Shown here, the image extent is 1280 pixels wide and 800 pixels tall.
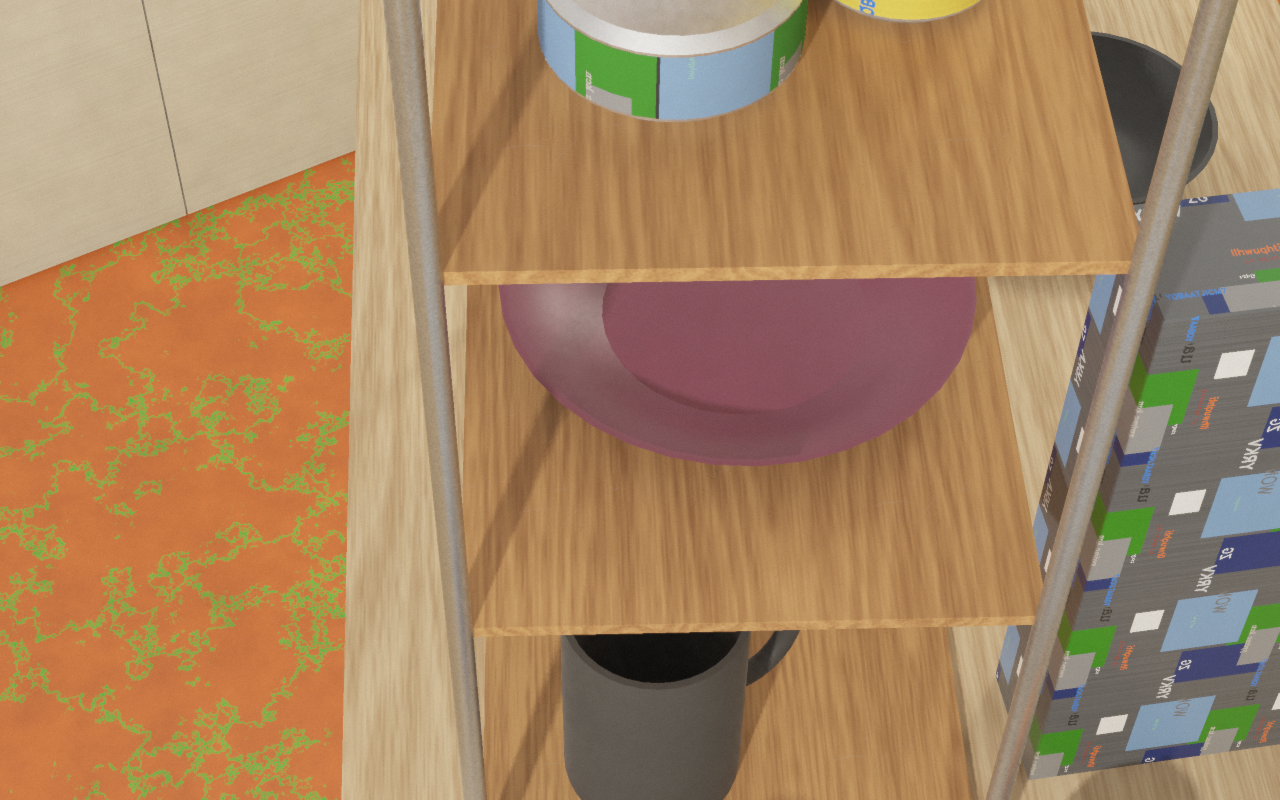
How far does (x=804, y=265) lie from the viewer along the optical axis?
642mm

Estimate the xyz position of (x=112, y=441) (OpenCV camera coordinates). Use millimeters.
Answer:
(-498, 39, 2076)

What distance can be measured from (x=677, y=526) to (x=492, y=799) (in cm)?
20.1

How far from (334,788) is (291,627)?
169 mm

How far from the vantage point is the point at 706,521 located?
32.00 inches

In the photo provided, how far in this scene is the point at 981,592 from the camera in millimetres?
794

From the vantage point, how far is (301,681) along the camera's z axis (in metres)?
1.910

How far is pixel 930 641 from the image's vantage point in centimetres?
100.2

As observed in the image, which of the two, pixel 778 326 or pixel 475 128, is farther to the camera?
pixel 778 326

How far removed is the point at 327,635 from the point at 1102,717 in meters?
1.117

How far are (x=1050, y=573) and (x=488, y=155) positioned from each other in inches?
9.86

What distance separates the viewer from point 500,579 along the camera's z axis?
795 millimetres

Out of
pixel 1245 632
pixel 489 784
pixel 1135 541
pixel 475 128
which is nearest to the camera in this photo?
pixel 475 128

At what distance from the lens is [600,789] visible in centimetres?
92.5

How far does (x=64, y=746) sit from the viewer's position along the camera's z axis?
1866 millimetres

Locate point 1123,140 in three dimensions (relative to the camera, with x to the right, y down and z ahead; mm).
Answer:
(267, -143, 1215)

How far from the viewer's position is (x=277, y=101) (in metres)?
2.219

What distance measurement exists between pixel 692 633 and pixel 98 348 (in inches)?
52.46

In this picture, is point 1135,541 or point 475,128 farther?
point 1135,541

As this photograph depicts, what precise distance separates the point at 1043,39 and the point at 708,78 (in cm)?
11.9

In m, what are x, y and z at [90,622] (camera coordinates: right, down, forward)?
(-0.487, 0.197, 1.946)

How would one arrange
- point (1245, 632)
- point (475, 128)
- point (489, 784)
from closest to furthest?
point (475, 128), point (1245, 632), point (489, 784)
